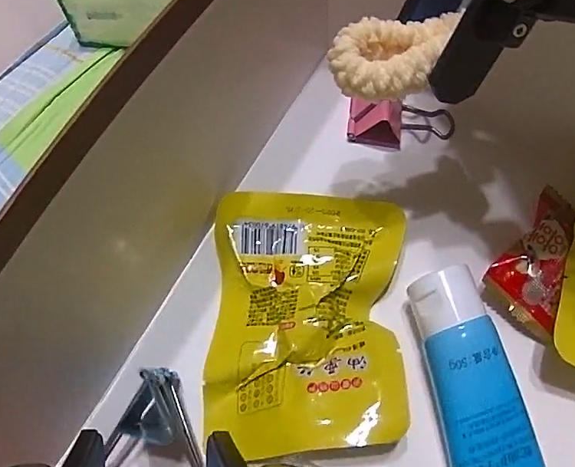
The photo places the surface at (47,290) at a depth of 15.7 cm.
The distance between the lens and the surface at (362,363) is 20.9 cm.
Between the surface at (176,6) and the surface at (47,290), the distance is 9.5 cm.
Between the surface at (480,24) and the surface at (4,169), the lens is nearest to the surface at (480,24).
